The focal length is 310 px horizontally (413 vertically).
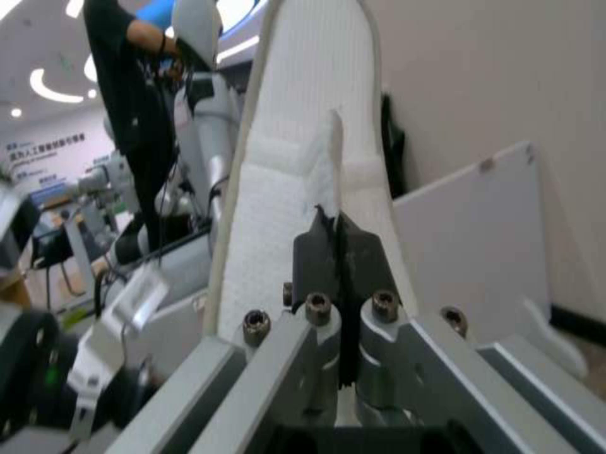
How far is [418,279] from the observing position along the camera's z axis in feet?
2.281

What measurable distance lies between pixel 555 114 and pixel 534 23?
170 millimetres

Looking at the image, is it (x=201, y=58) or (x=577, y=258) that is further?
(x=201, y=58)

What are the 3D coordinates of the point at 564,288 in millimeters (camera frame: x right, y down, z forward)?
(708, 130, 837)

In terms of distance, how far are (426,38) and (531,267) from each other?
24.72 inches

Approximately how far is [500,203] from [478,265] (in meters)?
0.129

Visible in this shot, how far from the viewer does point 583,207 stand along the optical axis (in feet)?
2.441

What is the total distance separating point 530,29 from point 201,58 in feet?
3.112

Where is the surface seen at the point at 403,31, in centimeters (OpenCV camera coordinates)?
(35.9, -52.9, 111.8)

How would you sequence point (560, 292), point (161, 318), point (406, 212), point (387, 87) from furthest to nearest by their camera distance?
point (387, 87), point (560, 292), point (406, 212), point (161, 318)

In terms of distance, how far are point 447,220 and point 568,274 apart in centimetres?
40.0

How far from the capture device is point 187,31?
1049mm

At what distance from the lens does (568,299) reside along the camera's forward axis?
0.834 m

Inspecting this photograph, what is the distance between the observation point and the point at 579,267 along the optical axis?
2.589 feet

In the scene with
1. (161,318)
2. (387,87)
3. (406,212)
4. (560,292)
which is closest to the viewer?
(161,318)

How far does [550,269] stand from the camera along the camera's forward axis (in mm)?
852

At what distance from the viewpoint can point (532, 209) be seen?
2.625 ft

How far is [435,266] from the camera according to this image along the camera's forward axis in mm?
714

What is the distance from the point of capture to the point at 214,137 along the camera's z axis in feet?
3.005

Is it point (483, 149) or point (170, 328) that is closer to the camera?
point (170, 328)

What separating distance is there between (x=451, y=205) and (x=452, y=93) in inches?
16.47

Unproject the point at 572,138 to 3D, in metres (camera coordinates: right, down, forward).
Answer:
(0.630, -0.153, 0.723)

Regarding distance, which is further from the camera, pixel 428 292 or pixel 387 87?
pixel 387 87
